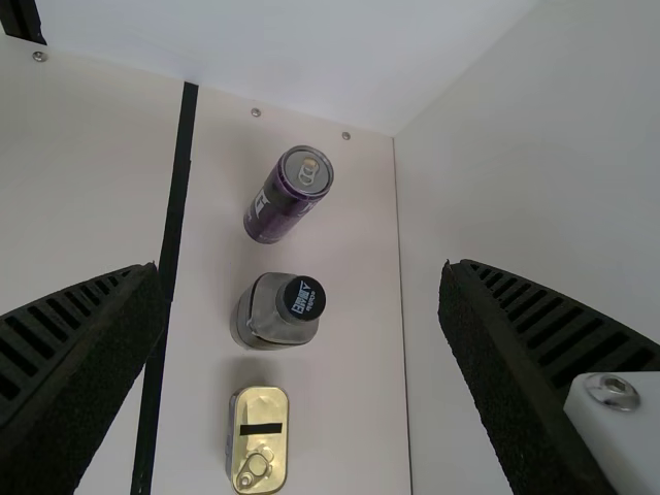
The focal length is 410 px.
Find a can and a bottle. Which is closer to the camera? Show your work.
Can: pixel (301, 177), depth ≈ 38.9 cm
Bottle: pixel (275, 315), depth ≈ 35.2 cm
Comparison: 35.2 < 38.9
Closer to the camera: bottle
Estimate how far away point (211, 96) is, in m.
0.54
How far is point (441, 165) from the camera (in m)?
0.54
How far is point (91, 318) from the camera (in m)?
0.09
